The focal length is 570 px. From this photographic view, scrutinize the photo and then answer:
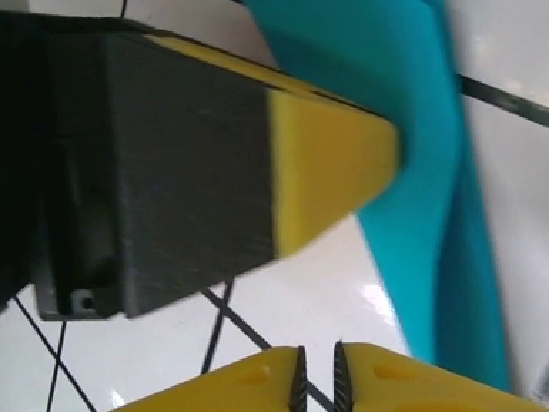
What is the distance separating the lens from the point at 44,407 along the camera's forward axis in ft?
1.03

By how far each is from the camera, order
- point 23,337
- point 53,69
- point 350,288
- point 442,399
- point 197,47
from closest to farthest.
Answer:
point 442,399 → point 53,69 → point 197,47 → point 350,288 → point 23,337

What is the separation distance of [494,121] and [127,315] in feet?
0.30

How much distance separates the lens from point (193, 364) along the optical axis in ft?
0.71

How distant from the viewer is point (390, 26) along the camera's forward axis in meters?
0.14

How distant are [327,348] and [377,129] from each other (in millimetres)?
72

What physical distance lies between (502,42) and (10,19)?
0.10 meters

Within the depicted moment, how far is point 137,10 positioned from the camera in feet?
0.73

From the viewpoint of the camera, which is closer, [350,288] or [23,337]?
[350,288]

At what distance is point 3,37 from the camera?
0.11 meters

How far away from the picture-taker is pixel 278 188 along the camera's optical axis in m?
0.11

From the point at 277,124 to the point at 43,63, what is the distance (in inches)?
2.04

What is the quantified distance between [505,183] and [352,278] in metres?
0.05

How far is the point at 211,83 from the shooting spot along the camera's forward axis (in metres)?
0.11

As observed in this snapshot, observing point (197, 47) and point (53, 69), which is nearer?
point (53, 69)

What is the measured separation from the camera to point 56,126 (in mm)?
119

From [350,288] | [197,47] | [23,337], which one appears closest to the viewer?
[197,47]

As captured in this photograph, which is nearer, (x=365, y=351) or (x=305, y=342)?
(x=365, y=351)

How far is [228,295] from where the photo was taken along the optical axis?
0.20 m

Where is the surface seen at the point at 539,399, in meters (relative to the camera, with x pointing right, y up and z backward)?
(0.059, -0.043, -0.124)

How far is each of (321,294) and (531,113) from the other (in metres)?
0.08

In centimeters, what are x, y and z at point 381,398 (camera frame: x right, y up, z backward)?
(1.4, -2.4, -7.2)

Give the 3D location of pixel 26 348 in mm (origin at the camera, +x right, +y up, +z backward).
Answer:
(-137, -79, -327)
